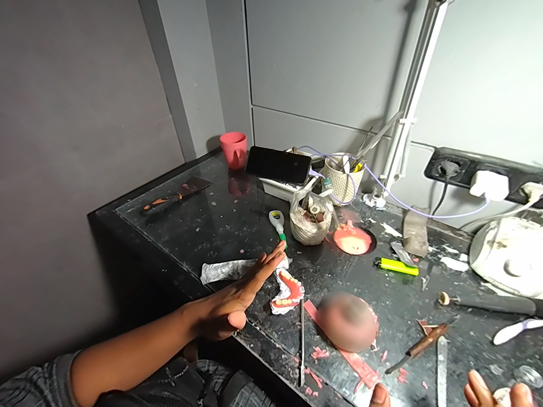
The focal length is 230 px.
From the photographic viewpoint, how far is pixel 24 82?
1.427 ft

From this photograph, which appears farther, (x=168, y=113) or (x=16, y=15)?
(x=168, y=113)

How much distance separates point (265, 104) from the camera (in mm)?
714

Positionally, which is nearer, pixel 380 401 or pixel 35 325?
pixel 380 401

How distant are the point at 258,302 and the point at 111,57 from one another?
0.65m

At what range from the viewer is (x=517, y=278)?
407 millimetres

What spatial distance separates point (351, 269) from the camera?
1.535 ft

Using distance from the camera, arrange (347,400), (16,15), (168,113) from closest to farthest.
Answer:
(347,400) → (16,15) → (168,113)

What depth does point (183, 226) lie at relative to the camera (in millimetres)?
559

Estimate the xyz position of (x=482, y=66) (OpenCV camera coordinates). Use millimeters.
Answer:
(611, -396, 662)

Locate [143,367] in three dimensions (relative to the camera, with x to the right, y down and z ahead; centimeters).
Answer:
(-19.6, 25.1, 35.2)

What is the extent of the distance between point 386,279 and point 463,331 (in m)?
0.13

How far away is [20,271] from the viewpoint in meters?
0.59

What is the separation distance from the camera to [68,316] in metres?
0.72

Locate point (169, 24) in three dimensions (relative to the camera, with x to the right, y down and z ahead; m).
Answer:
(-0.260, -0.455, 0.583)

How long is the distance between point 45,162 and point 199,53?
489 mm

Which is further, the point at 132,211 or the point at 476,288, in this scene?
the point at 132,211

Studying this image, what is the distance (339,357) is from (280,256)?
0.18m

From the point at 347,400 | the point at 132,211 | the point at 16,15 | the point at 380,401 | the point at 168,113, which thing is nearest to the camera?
the point at 380,401

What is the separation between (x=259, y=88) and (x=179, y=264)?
0.55m

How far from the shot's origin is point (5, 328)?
2.009ft

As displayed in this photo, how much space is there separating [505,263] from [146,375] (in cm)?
63.9

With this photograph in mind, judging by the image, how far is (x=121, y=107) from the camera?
62.3 centimetres
